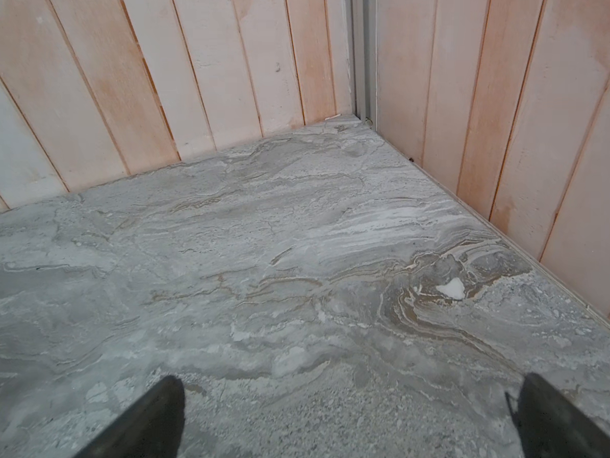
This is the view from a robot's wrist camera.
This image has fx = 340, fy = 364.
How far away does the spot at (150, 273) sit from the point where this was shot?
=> I'd estimate 32.1 centimeters.
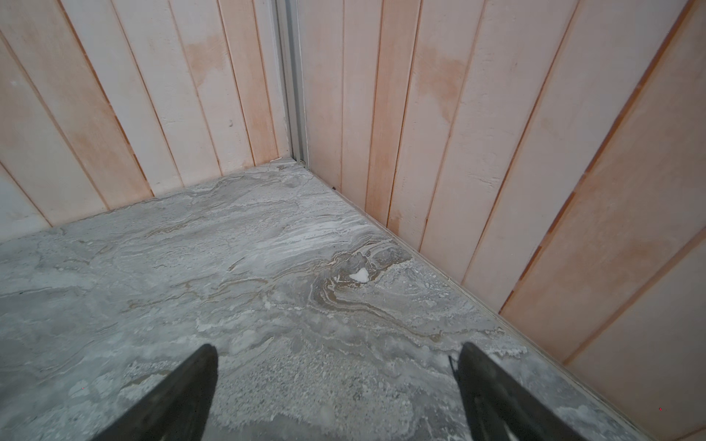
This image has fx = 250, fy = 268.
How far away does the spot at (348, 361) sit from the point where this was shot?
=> I'd estimate 20.7 centimeters.
